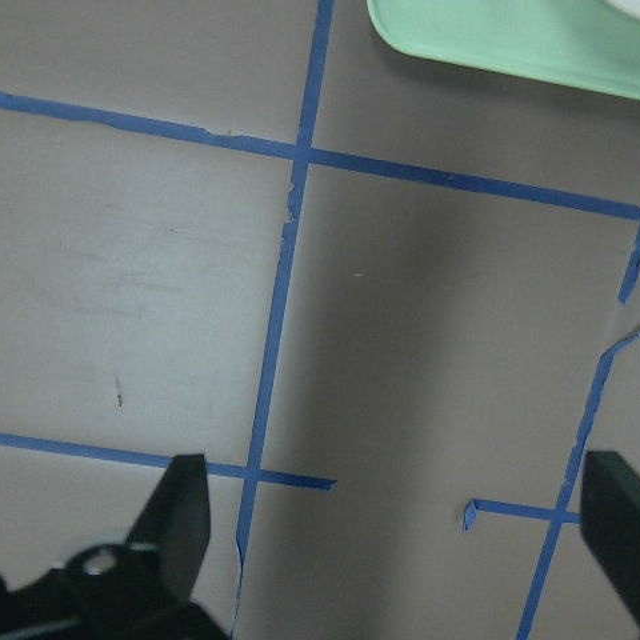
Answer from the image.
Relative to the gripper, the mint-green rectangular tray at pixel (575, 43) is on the right.
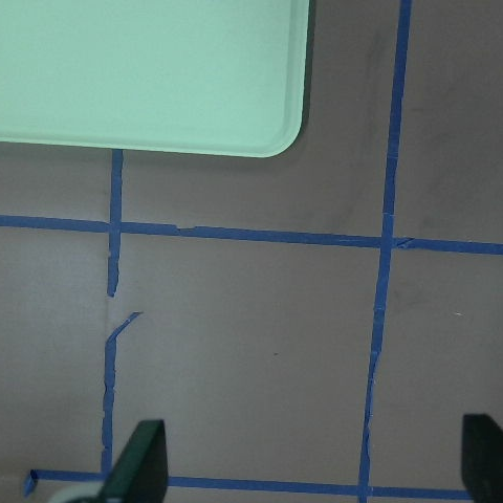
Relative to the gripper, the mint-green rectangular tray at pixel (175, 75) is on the left.
